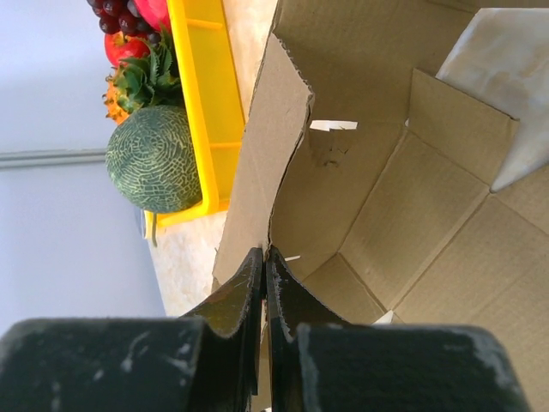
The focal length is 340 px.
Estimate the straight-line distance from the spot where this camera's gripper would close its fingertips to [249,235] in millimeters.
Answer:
12

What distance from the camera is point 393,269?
21.9 cm

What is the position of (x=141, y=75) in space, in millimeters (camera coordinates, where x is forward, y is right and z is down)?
(388, -154, -155)

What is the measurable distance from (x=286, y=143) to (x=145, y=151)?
251mm

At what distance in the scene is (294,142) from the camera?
110 mm

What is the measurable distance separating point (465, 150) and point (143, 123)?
0.288 m

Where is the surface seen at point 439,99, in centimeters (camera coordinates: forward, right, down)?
(17.1, 8.5, -5.6)

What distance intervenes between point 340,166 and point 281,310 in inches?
5.09

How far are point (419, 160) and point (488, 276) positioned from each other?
7.1 cm

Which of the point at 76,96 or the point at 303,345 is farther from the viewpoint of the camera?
the point at 76,96

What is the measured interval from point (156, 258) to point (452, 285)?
0.707 m

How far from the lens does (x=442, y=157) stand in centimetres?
18.0

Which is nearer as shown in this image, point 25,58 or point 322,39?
point 322,39

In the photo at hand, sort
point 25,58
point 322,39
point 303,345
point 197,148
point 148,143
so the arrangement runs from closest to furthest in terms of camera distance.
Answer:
point 303,345 → point 322,39 → point 197,148 → point 148,143 → point 25,58

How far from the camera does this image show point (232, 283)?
10.1 cm

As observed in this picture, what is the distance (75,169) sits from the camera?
0.863 metres

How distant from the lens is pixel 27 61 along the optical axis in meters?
0.576

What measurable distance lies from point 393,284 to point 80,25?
0.624 metres

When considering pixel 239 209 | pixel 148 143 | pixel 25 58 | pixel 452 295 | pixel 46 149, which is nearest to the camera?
pixel 239 209

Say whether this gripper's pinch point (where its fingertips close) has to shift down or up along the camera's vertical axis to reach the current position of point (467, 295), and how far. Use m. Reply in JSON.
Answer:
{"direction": "down", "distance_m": 0.027}

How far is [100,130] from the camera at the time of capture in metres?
0.808

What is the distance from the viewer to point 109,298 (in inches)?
30.87

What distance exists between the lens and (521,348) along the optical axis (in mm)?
162

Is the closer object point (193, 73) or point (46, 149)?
point (193, 73)

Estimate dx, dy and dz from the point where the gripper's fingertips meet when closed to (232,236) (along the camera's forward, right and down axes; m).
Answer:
(0.026, -0.018, -0.006)

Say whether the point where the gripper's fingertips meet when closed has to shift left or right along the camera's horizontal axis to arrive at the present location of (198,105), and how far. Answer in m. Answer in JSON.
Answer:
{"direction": "left", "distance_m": 0.066}

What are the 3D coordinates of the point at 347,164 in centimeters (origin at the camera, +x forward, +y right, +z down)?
(19.7, 4.3, -2.6)
